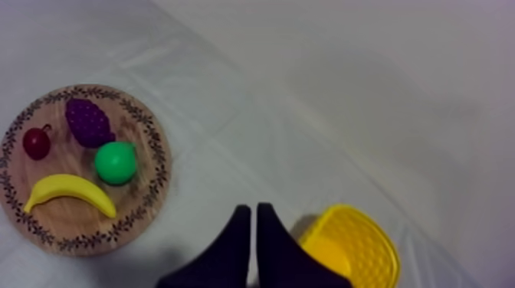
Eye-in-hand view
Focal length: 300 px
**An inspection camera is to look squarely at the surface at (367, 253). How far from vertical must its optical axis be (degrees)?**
80°

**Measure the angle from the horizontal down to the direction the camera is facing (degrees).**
52°

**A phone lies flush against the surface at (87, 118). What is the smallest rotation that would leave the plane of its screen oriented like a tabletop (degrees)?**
5°

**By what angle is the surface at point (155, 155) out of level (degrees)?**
7°

